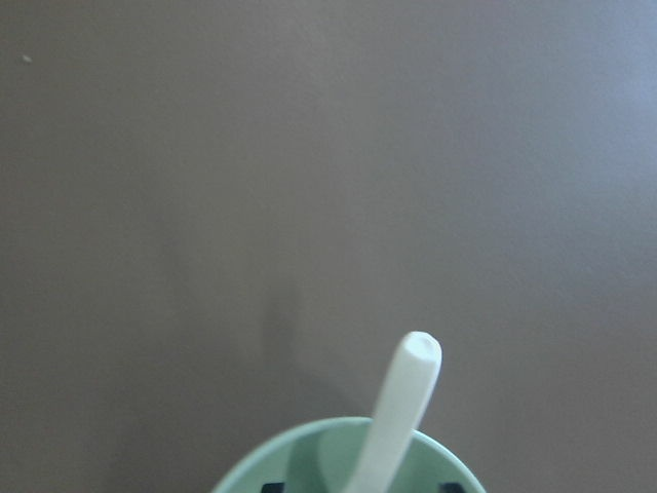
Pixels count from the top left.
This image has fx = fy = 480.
**Question:** distance from point [388, 164] to point [38, 251]?
1) 50.2 cm
2) 29.8 cm
3) 84.6 cm
4) 17.7 cm
**Answer:** 4) 17.7 cm

**Question:** Estimate the distance that separates point [63, 298] and point [463, 434].
1) 35.9 cm
2) 20.3 cm
**Answer:** 2) 20.3 cm

**Question:** Please report the distance between the lens and point [38, 251].
1) 21.3 cm
2) 3.0 cm
3) 11.1 cm
4) 5.8 cm
**Answer:** 1) 21.3 cm

